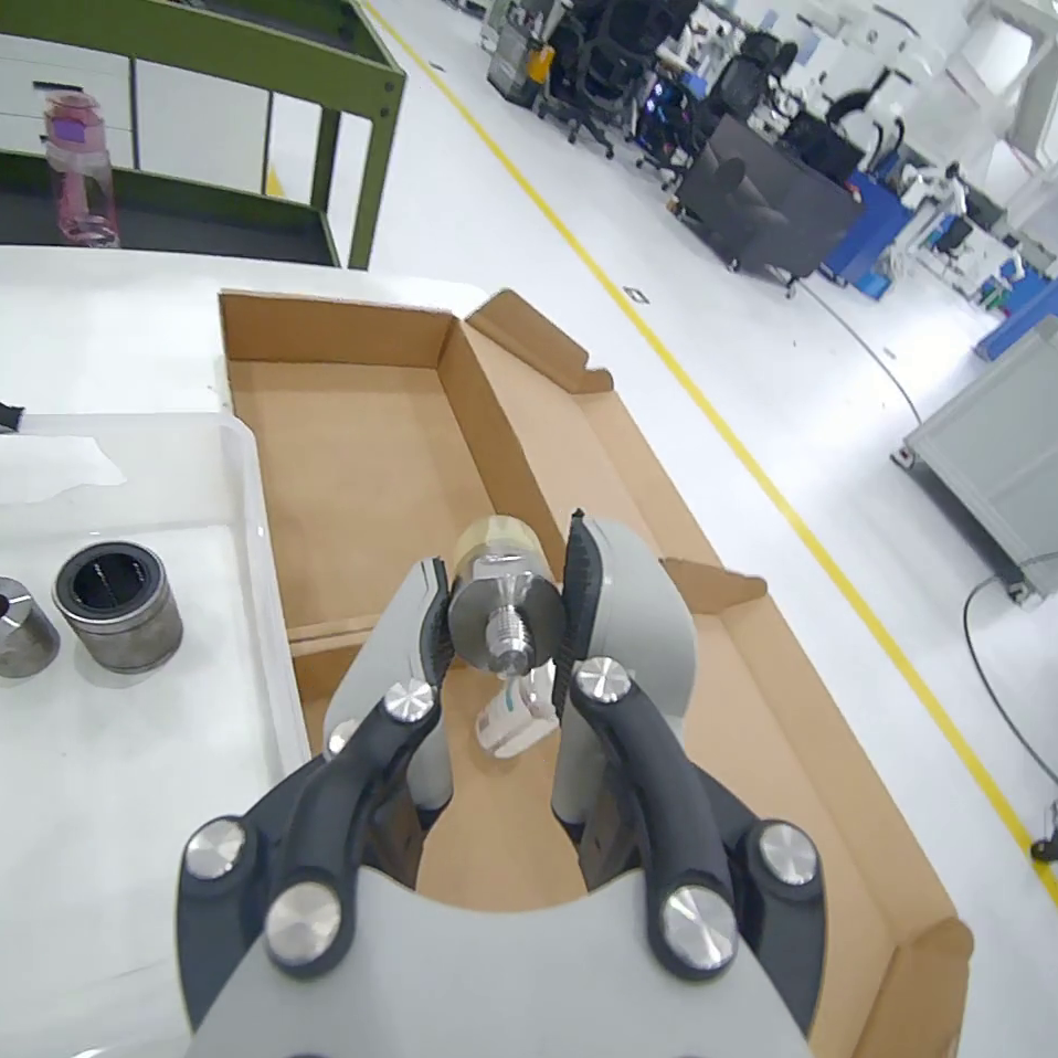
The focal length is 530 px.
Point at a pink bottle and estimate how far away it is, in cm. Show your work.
Position in the image: (74, 131)
Endpoints: (51, 175), (110, 166)
Size in pixels = √((110 − 51)² + (175 − 166)²) = 60 px
Real size ≈ 7.3 cm
Distance from the camera = focal length × real size / size in pixels = 530 × 7.3 / 60 = 64.5 cm
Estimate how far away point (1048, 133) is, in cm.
380.9
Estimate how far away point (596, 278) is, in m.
2.393
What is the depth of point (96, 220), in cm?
69.6
